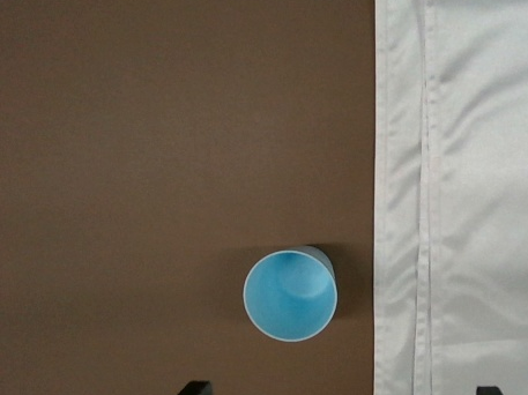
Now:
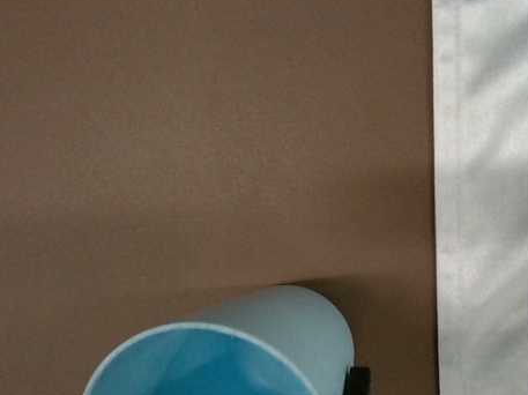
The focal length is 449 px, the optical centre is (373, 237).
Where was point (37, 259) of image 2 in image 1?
[190, 237]
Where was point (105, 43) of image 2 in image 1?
[231, 143]
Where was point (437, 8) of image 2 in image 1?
[377, 138]
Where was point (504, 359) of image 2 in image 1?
[402, 290]
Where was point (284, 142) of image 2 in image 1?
[309, 190]
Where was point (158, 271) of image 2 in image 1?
[247, 245]
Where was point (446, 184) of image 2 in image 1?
[379, 212]
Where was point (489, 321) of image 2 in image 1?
[396, 273]
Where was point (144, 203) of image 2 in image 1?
[243, 214]
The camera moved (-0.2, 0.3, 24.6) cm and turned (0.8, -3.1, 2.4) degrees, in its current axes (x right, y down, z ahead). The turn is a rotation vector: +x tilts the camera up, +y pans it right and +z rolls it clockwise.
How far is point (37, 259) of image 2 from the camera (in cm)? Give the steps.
Same point in image 1: (190, 237)
Lens distortion: small
Without the rotation = (190, 237) rotated by (-0.8, 3.1, -2.4) degrees = (218, 250)
Shift in x = 218 − 37 = 181 px
Pixels from centre = 218 − 373 = -155 px
Depth = (focal length × move right − pixels from centre × move ahead) / shift = (449 × (-0.2) − (-155) × 24.6) / 181 = (-89.8 − (-3813)) / 181 = 3723.2 / 181 = 20.6 cm
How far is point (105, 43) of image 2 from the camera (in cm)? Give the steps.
Same point in image 1: (231, 143)
Lens distortion: small
Without the rotation = (231, 143) rotated by (-0.8, 3.1, -2.4) degrees = (254, 156)
Shift in x = 254 − 105 = 149 px
Pixels from centre = 254 − 373 = -119 px
Depth = (focal length × move right − pixels from centre × move ahead) / shift = (449 × (-0.2) − (-119) × 24.6) / 149 = (-89.8 − (-2927.4)) / 149 = 2837.6 / 149 = 19.0 cm
